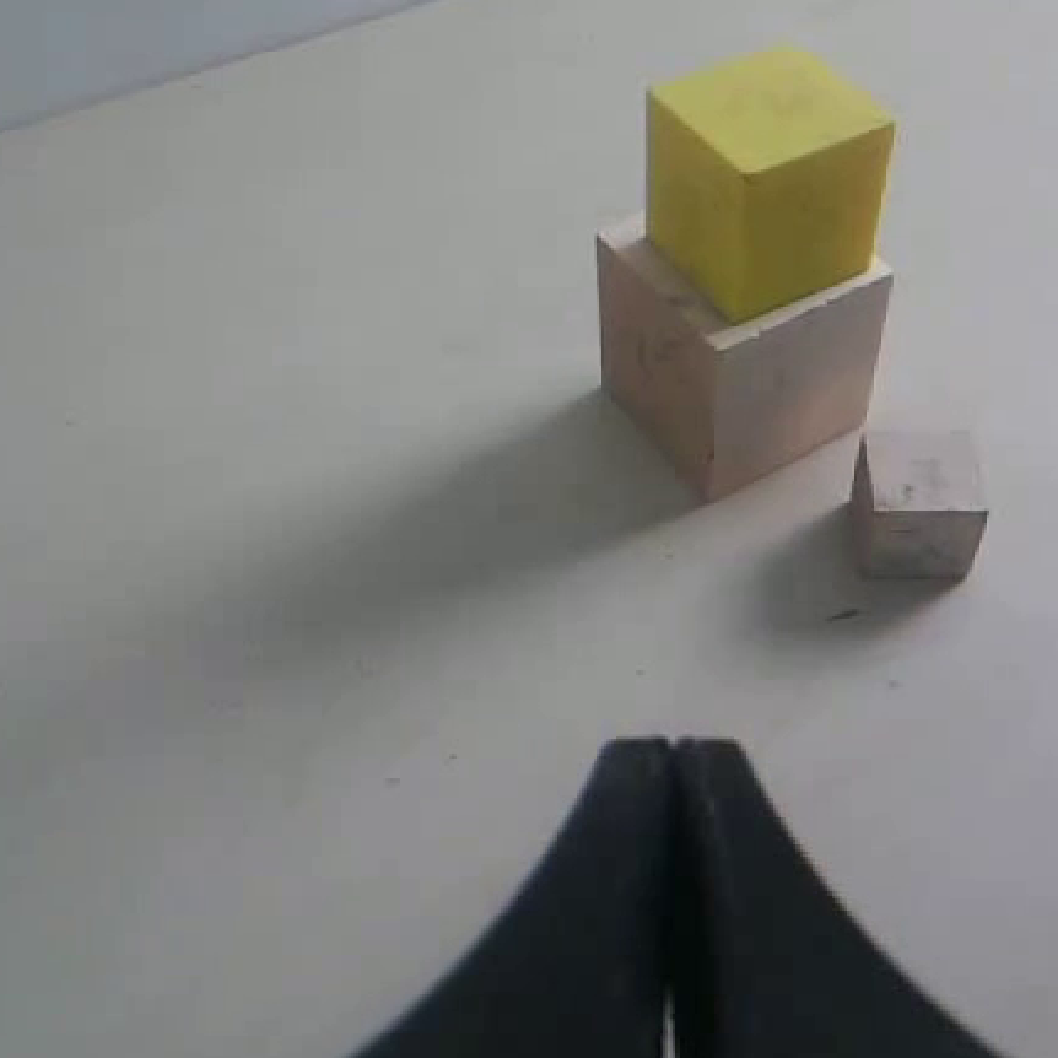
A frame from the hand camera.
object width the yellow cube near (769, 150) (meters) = 0.08
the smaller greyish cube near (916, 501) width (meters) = 0.05
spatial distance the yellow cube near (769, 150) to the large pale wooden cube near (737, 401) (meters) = 0.09
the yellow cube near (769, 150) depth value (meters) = 0.38
